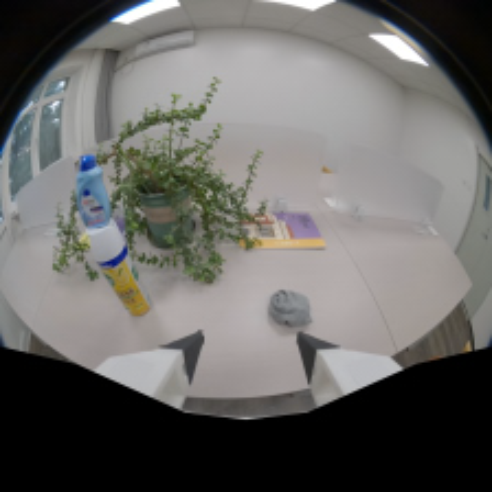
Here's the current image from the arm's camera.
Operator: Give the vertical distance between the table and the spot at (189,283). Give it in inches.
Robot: Relative to the table, the height of the spot at (189,283) is 0.0 in.
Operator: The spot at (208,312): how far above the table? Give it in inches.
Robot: Measured up from the table, the spot at (208,312) is at 0.0 in.
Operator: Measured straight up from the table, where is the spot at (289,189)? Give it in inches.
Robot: The spot at (289,189) is 3.8 in above the table.
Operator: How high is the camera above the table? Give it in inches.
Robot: The lens's height over the table is 13.6 in.
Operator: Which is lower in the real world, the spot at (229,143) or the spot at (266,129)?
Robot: Of the spot at (229,143) and the spot at (266,129), the spot at (229,143) is lower.
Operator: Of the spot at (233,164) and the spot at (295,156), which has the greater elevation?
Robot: Of the spot at (233,164) and the spot at (295,156), the spot at (295,156) is higher.
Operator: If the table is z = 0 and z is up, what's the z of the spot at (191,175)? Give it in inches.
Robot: The spot at (191,175) is 7.7 in above the table.
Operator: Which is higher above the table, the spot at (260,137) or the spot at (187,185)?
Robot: Of the spot at (260,137) and the spot at (187,185), the spot at (260,137) is higher.
